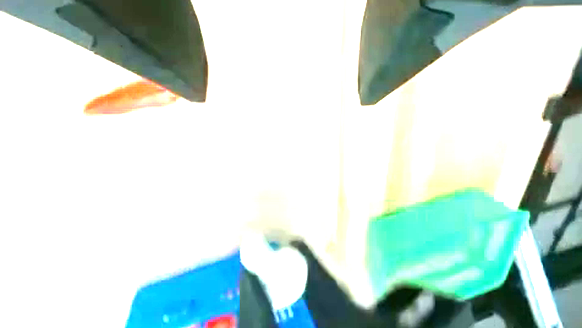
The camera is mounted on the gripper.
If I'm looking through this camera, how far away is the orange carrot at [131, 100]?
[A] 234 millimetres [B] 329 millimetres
[A] 234 millimetres
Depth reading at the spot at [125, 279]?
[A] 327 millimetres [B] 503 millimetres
[A] 327 millimetres
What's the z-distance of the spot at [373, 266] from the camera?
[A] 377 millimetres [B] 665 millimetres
[A] 377 millimetres
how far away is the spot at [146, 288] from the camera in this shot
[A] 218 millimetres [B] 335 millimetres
[B] 335 millimetres
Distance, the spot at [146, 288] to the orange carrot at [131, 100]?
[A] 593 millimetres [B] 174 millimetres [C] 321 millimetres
[B] 174 millimetres
